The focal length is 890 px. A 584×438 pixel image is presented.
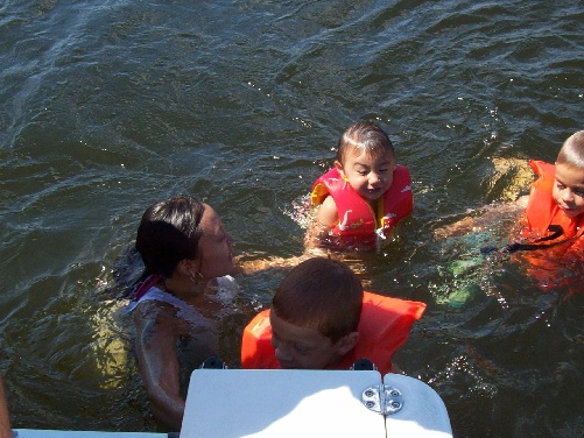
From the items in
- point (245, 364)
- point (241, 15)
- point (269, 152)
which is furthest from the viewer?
point (241, 15)

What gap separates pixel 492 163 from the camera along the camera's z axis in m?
5.33

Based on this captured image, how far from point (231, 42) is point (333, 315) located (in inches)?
145

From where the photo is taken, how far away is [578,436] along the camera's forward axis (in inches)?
144

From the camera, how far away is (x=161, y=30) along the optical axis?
6.63 meters

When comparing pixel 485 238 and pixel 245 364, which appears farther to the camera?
pixel 485 238

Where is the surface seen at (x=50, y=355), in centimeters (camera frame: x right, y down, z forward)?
(-112, 64, 414)

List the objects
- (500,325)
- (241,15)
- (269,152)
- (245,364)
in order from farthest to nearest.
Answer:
1. (241,15)
2. (269,152)
3. (500,325)
4. (245,364)

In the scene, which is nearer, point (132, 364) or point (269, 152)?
point (132, 364)

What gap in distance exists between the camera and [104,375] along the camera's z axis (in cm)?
403

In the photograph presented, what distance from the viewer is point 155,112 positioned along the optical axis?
579cm

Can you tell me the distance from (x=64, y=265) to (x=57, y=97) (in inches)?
65.5

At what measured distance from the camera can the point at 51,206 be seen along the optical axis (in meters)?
5.10

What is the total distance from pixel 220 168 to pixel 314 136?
2.11ft

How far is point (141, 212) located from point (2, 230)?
76 centimetres

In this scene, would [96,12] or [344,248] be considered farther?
[96,12]

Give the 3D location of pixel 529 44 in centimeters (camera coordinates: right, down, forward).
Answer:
(168, -123, 631)

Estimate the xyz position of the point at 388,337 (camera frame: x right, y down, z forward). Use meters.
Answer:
(0.36, 0.44, 3.36)

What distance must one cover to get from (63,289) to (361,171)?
1642mm

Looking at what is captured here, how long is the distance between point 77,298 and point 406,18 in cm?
351

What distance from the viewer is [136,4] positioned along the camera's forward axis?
695 centimetres

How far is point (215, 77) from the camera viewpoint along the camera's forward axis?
6.06 m

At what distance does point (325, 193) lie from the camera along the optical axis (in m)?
4.82
